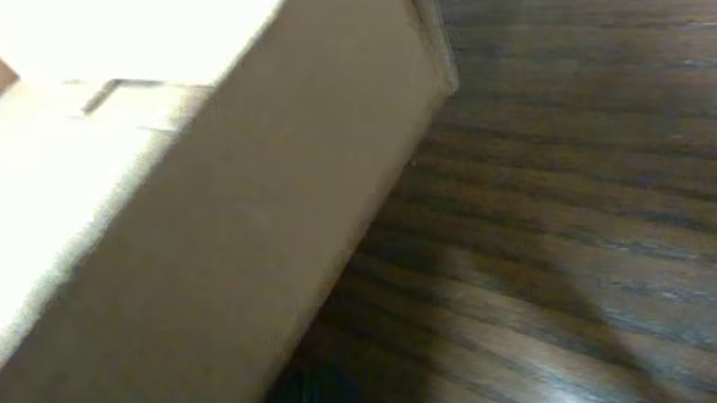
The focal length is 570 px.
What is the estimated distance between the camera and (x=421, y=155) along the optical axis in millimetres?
135

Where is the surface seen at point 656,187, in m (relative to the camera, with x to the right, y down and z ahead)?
(0.053, -0.003, 0.106)

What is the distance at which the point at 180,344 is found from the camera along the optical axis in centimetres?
7.7

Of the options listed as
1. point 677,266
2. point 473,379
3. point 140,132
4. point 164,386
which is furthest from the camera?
point 140,132

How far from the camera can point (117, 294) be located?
2.68 inches

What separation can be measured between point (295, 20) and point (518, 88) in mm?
60

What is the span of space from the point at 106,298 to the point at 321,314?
8.7 centimetres

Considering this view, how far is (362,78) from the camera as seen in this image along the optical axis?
93 millimetres

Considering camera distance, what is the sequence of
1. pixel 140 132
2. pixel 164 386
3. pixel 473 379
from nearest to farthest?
1. pixel 164 386
2. pixel 473 379
3. pixel 140 132

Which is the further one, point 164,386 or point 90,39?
point 90,39

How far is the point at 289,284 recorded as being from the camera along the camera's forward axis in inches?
3.59

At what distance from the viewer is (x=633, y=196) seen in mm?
108

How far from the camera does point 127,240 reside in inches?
2.67

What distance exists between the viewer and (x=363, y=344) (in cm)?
14.1

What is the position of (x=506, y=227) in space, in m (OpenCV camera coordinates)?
(0.030, 0.005, 0.122)

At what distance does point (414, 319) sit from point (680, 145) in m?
0.064

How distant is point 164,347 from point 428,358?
0.071 meters

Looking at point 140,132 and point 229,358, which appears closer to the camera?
point 229,358

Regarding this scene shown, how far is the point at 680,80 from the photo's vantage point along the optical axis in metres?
0.105

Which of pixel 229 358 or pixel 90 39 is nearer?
pixel 229 358

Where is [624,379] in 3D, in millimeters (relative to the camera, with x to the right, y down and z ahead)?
(48, 32, 107)

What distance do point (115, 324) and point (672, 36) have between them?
0.341 feet
